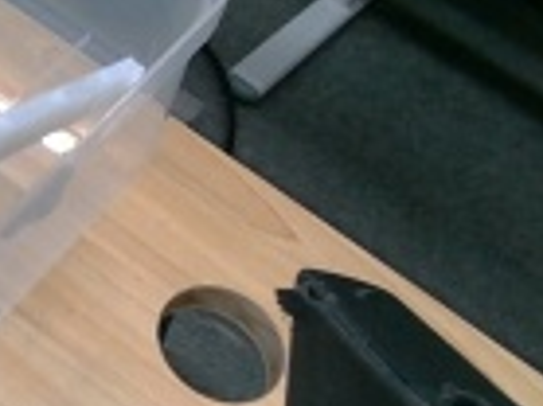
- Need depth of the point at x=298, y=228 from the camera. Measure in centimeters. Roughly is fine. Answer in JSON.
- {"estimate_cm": 37}
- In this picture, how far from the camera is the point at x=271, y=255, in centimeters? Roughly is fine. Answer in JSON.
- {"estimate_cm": 35}
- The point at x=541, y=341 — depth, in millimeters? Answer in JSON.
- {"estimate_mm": 1374}
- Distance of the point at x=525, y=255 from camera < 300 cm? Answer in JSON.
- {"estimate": true}
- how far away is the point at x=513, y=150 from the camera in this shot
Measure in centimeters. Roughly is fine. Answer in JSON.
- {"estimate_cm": 164}
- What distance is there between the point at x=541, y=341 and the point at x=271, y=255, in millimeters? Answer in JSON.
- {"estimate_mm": 1106}
